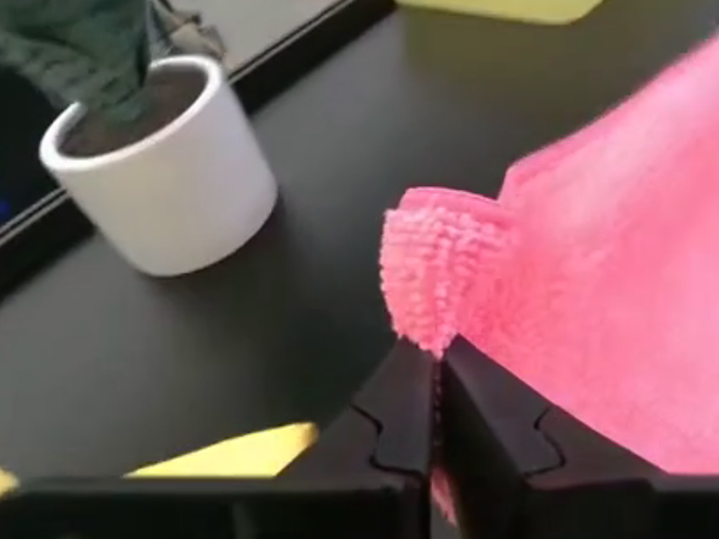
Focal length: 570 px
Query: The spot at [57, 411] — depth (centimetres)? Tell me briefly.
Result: The spot at [57, 411] has a depth from the camera of 25.8cm.
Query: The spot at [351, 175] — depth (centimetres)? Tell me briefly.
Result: From where the picture was taken, the spot at [351, 175] is about 31.8cm away.
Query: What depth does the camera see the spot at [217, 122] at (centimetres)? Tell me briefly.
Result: In this image, the depth of the spot at [217, 122] is roughly 27.1cm.
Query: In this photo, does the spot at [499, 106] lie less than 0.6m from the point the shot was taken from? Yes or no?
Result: Yes
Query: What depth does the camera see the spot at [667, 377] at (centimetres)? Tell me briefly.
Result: The spot at [667, 377] has a depth from the camera of 16.4cm.
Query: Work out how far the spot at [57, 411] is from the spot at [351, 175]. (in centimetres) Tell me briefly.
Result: The vector from the spot at [57, 411] to the spot at [351, 175] has a length of 18.4cm.
